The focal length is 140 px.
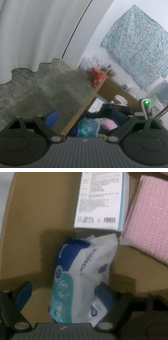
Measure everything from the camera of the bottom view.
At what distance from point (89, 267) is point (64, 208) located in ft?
0.350

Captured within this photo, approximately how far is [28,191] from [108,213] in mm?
107

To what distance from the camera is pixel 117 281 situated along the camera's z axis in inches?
7.35

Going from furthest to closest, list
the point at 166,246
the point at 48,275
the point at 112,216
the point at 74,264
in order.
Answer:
the point at 48,275 → the point at 112,216 → the point at 74,264 → the point at 166,246

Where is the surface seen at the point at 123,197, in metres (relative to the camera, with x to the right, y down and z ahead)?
(0.052, -0.074, 0.165)

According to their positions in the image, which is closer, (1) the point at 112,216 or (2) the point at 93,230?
(1) the point at 112,216

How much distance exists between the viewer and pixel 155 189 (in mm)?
132

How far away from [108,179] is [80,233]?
9.2cm

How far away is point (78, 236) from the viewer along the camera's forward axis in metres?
0.221

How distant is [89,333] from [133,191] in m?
0.177

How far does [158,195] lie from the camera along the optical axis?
131 mm

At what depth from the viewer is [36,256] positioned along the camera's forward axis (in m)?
0.181

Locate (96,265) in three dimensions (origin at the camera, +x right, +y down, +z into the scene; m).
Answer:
(0.014, 0.010, 0.150)

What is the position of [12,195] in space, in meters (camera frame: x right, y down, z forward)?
(-0.082, -0.072, 0.141)

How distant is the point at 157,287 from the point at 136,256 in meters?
0.047

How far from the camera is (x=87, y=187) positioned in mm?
199

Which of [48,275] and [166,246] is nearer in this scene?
[166,246]

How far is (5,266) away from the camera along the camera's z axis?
0.490ft

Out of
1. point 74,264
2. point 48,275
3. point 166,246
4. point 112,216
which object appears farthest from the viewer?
point 48,275

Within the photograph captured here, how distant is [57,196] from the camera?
19.1 centimetres

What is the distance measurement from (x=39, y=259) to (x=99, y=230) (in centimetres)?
9.1

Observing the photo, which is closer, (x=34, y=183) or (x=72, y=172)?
(x=34, y=183)

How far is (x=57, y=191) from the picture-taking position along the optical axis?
0.621ft
